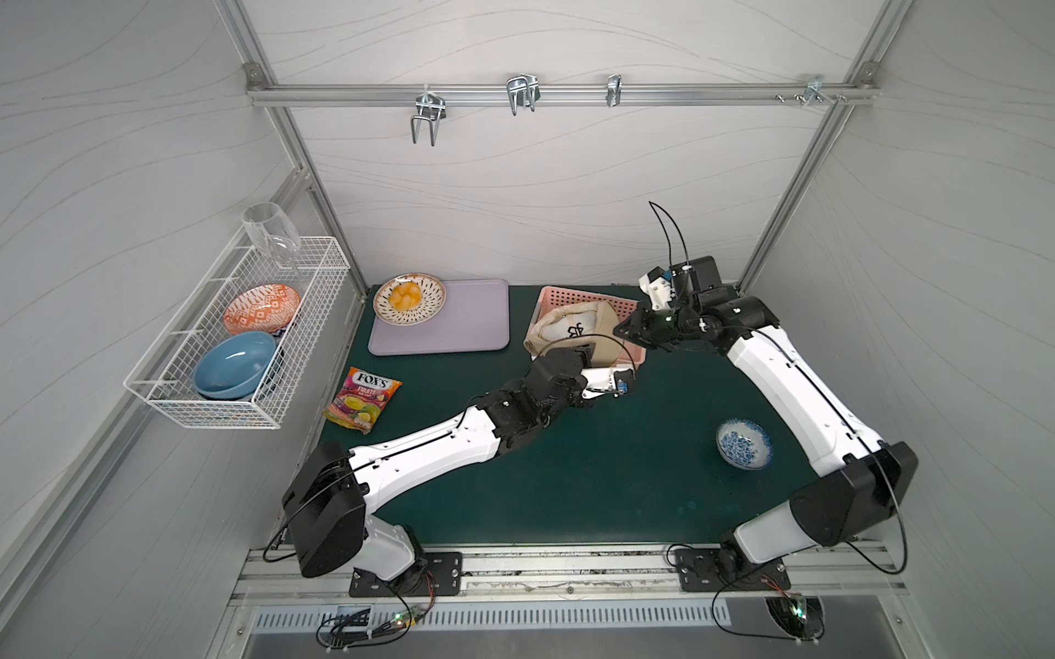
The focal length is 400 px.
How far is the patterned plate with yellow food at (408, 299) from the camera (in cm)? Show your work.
Edge pixels: (372, 299), (444, 299)
True size ≈ 20.3 cm
Size in the image = 444 − 372 = 72 px
Depth = focal length × true size ÷ size in the image = 400 × 20.3 ÷ 72 = 112.8 cm
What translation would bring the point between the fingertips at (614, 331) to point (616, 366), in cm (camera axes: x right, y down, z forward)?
-1.9, 5.4, -12.2
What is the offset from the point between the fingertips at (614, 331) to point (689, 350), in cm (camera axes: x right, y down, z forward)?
10.3, 2.8, -11.4
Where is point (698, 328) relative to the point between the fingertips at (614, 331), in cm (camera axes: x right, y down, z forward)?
8.1, -1.0, -20.9
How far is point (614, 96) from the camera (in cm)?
79.4
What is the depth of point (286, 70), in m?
0.809
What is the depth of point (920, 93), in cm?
71.1
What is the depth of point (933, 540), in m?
0.686
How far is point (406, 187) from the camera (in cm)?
100.4
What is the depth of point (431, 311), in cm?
114.8
